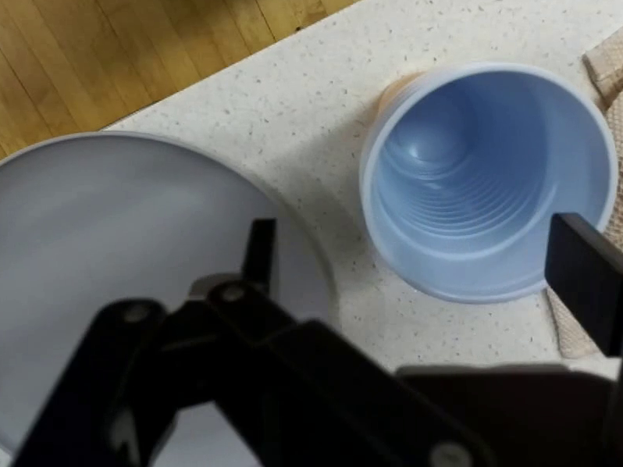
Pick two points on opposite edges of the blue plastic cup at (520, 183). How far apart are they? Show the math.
Physical size ≈ 9.1 cm
Endpoints: (360, 183), (617, 183)
Size in pixels = 617 - 360 = 257 px
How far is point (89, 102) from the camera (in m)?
1.09
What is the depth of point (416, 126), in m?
0.32
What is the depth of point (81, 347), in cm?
10.3
